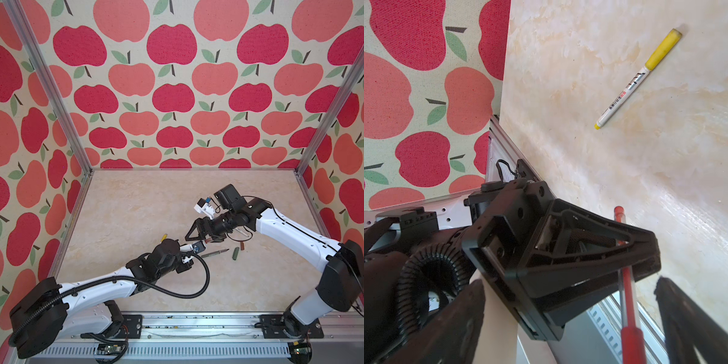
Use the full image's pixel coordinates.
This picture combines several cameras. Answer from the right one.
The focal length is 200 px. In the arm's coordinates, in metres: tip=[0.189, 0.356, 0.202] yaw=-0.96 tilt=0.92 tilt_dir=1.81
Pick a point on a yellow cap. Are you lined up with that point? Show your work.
Yellow cap: at (662, 49)
Going straight down, the gripper lands at: (617, 259)
Error right in the picture ~ -0.053 m (measured parallel to the ground, though from here the point appears right of the landing spot)
Error up in the picture ~ 0.149 m
Picture right, in the arm's axes = (cos(yaw), sin(yaw)) = (cos(-0.96), sin(-0.96)) = (0.574, -0.819)
Picture up, in the arm's axes = (-sin(yaw), cos(yaw)) = (0.819, 0.574)
Move = error right * picture right + error up * picture up = -0.053 * (0.574, -0.819) + 0.149 * (0.819, 0.574) = (0.092, 0.129) m
Target = tip + move = (0.189, 0.356) + (0.092, 0.129) = (0.281, 0.485) m
Length of the move = sqrt(0.092**2 + 0.129**2) = 0.158 m
Lined up (within 0.02 m)? 0.158 >= 0.02, so no
